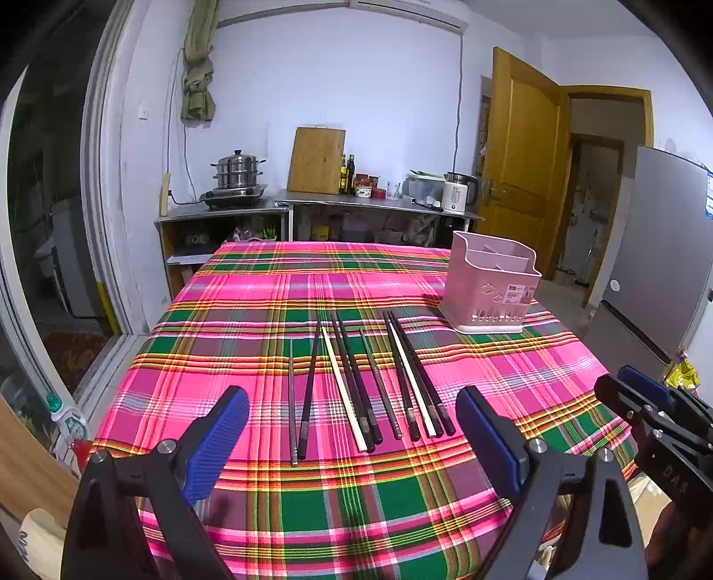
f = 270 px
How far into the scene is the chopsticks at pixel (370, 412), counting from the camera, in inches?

Approximately 10.5in.

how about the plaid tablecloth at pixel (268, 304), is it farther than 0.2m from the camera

Yes.

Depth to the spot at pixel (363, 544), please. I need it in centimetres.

The depth is 15.1cm.

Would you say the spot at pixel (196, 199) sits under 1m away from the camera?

No.

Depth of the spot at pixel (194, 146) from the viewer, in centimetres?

Estimated at 134.5cm.

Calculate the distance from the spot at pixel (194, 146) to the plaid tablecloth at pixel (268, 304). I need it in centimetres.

About 169.1cm apart.

